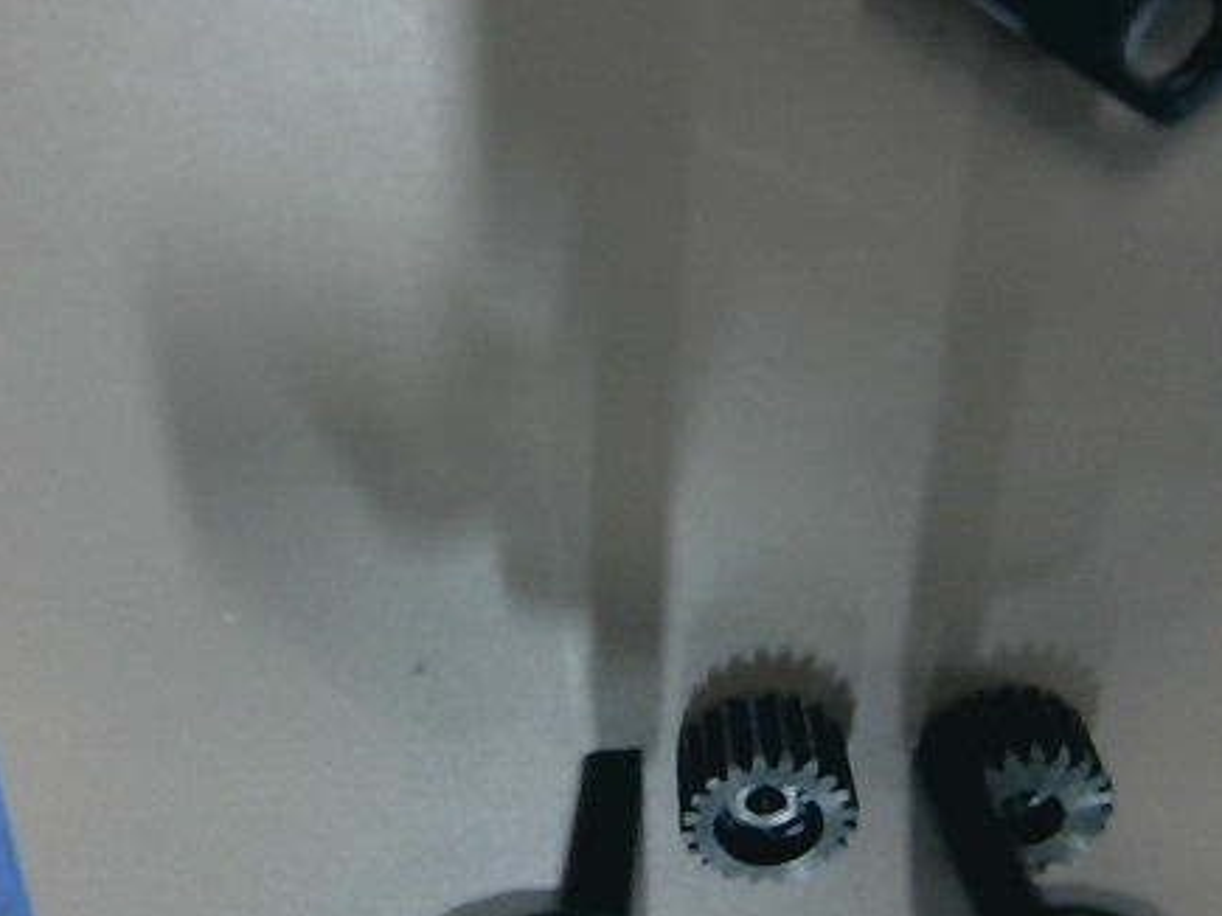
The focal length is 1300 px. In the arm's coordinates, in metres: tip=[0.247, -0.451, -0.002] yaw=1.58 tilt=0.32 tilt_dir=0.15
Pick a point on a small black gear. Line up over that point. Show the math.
Small black gear: pixel (768, 807)
Going straight down, the gripper lands at: (777, 829)
Error right in the picture ≈ -0.001 m
Error up in the picture ≈ 0.003 m
Picture right, in the arm's axes = (cos(yaw), sin(yaw)) = (cos(1.58), sin(1.58)) = (-0.009, 1.000)
Picture up, in the arm's axes = (-sin(yaw), cos(yaw)) = (-1.000, -0.009)
Move = error right × picture right + error up × picture up = -0.001 × (-0.009, 1.000) + 0.003 × (-1.000, -0.009) = (-0.003, -0.001) m
Target = tip + move = (0.247, -0.451) + (-0.003, -0.001) = (0.244, -0.452) m
Length of the move = √((-0.003)² + (-0.001)²) = 0.003 m
Lined up to begin with (within 0.02 m)? 0.003 < 0.02, so yes
